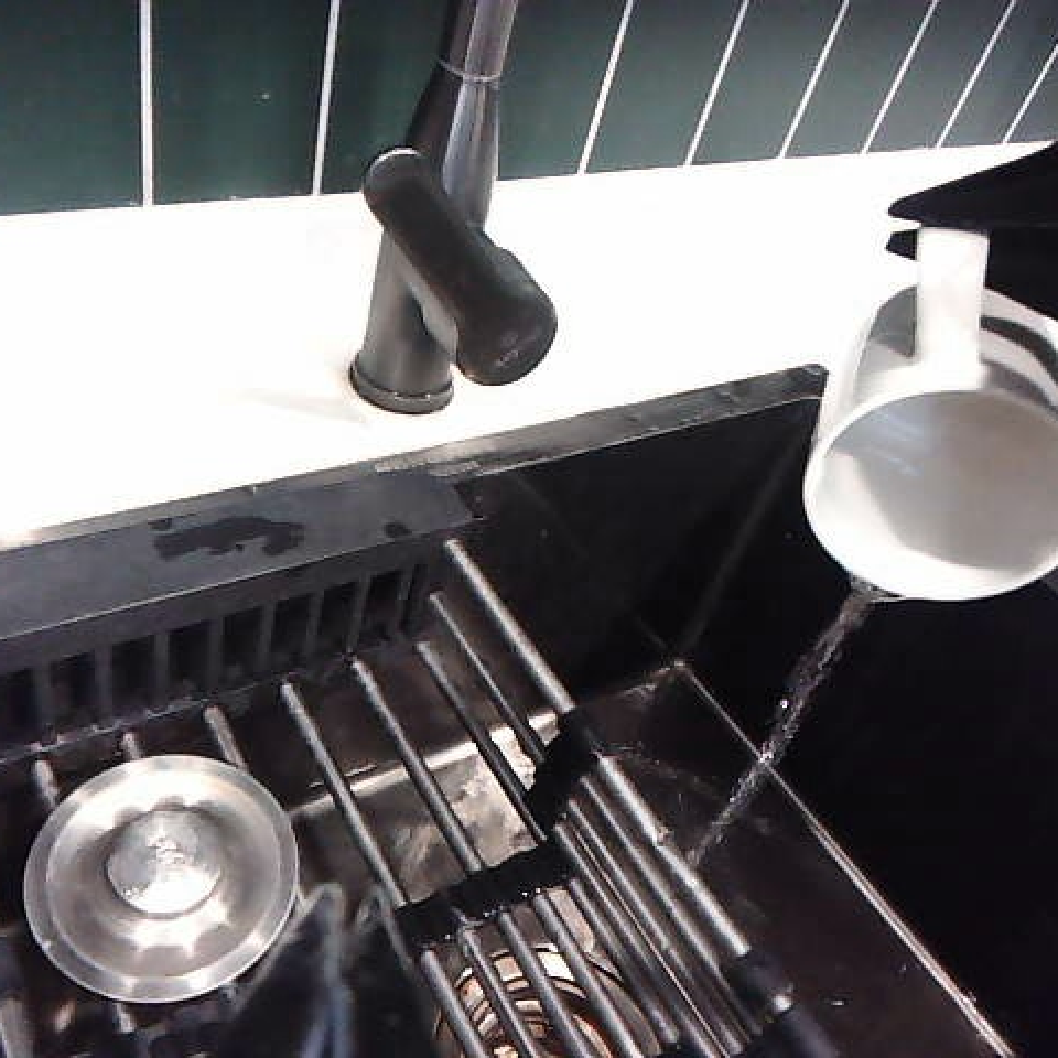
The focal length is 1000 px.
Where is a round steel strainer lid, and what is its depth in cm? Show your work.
Position in the image: (162, 869)
Edge pixels: (25, 879), (296, 879)
Apparent size = 296 - 25 = 271 px
Actual size ~ 8.6 cm
Distance = focal length * actual size / apparent size = 1000 * 8.6 / 271 = 31.7 cm
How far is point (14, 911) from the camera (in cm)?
32.6
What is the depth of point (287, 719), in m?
0.402
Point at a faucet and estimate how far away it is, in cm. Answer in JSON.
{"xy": [457, 303], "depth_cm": 35.0}
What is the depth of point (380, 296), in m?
0.419
